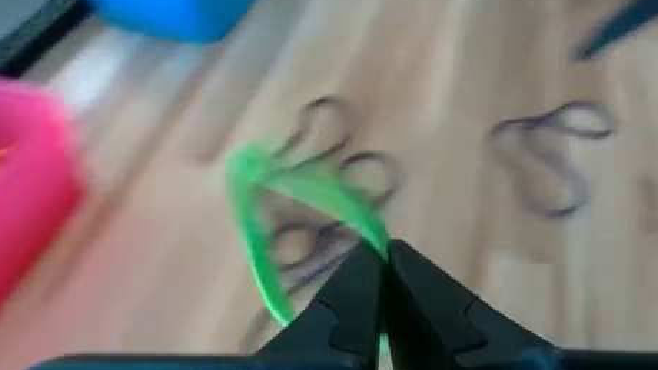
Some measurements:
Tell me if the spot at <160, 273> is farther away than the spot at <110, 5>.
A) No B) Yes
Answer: A
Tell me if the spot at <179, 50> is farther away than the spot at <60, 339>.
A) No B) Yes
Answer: B
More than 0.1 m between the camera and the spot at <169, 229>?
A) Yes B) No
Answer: A
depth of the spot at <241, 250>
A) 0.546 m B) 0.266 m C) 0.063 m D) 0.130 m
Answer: B
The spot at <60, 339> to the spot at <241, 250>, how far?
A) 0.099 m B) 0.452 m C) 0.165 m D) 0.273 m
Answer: A
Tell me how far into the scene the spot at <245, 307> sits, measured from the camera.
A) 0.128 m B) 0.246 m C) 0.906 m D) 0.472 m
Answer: B
